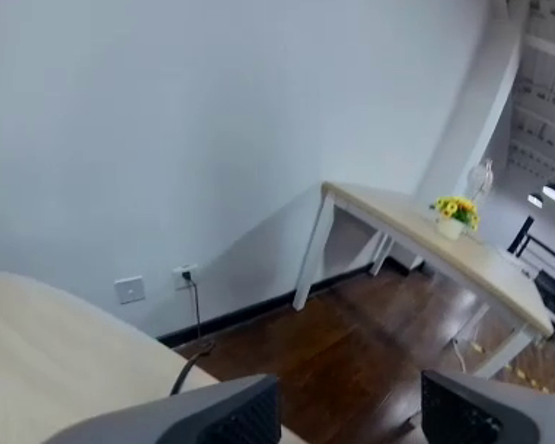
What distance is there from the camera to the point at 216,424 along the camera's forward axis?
0.056m

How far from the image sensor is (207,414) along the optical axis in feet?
0.192

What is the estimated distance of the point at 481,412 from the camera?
0.036 meters

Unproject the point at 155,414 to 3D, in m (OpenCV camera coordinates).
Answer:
(-0.048, 0.063, 0.057)

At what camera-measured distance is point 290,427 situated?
22.04 inches

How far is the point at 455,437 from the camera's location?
44mm

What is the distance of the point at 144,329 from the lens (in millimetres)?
737

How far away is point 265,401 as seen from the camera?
0.081 m

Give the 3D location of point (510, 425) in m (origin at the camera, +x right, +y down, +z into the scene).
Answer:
(0.069, 0.059, 0.024)

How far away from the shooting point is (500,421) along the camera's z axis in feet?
0.090

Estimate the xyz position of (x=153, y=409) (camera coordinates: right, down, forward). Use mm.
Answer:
(-50, 64, 60)

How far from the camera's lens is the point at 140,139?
57.0cm
